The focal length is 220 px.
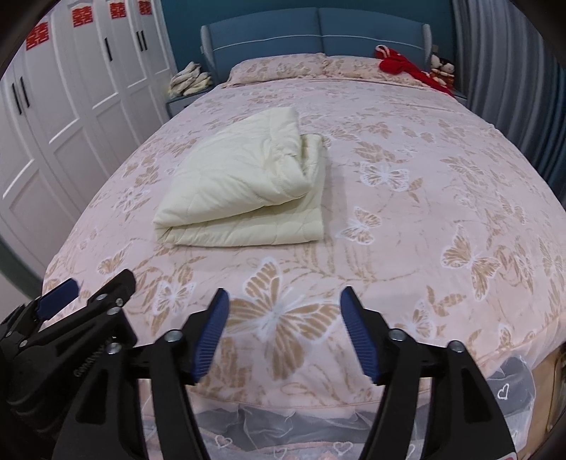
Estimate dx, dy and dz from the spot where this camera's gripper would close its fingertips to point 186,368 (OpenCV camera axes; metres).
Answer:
(-0.035, 0.008, -0.069)

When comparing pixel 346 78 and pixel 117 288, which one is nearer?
pixel 117 288

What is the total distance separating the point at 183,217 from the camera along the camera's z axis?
0.287m

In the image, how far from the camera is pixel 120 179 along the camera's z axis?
55.2 cm

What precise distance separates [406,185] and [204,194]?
366 mm

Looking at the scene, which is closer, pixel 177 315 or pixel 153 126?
pixel 177 315

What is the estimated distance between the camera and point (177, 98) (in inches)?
59.95

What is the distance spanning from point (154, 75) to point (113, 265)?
1.938 metres

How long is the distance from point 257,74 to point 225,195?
54.11 inches

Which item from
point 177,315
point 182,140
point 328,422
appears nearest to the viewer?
point 328,422

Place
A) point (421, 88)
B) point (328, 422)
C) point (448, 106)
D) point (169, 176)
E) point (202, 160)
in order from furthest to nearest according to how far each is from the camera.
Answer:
1. point (421, 88)
2. point (448, 106)
3. point (169, 176)
4. point (202, 160)
5. point (328, 422)

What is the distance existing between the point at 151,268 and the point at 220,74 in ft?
6.049

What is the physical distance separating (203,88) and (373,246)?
1922 millimetres

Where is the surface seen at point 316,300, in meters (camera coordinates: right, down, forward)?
(0.040, 0.076, 0.260)

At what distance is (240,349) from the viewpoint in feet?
0.755

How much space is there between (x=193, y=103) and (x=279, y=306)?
4.357ft

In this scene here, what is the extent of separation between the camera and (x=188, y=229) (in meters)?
0.312

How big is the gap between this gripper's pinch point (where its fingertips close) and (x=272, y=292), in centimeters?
15.0

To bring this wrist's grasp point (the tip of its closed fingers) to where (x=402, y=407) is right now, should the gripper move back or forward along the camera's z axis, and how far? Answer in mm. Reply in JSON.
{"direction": "back", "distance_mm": 88}

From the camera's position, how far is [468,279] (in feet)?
0.769

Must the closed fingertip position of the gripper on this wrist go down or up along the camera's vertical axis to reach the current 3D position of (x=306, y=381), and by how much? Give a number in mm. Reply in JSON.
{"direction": "down", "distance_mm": 121}

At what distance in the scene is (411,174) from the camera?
1.318ft

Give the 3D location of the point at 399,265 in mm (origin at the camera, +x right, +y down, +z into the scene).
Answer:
(161, 38, 274)

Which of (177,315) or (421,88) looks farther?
(421,88)

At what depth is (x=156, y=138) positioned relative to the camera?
2.415 ft

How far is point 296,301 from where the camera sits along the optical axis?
26.2 cm

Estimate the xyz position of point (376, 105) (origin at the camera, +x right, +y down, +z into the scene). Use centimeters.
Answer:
(37.8, -54.1, 71.8)
